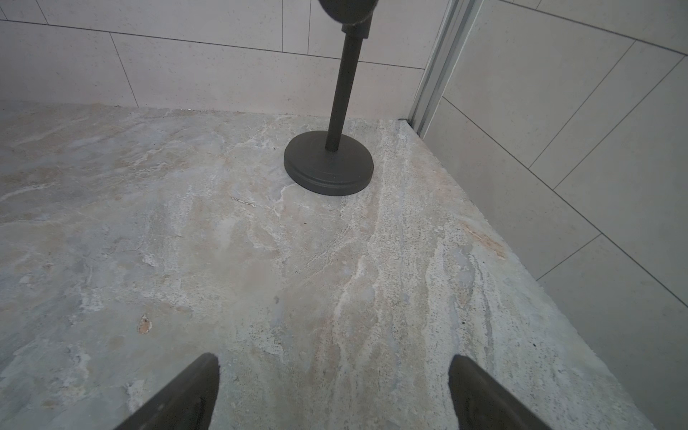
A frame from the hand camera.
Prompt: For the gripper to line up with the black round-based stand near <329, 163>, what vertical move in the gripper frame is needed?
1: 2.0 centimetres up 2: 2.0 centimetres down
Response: 1: 2.0 centimetres up

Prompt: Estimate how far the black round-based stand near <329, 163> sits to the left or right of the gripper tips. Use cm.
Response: 1.0 centimetres to the left

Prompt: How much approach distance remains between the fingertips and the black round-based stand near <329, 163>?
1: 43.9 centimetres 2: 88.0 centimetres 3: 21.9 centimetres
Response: 3: 21.9 centimetres

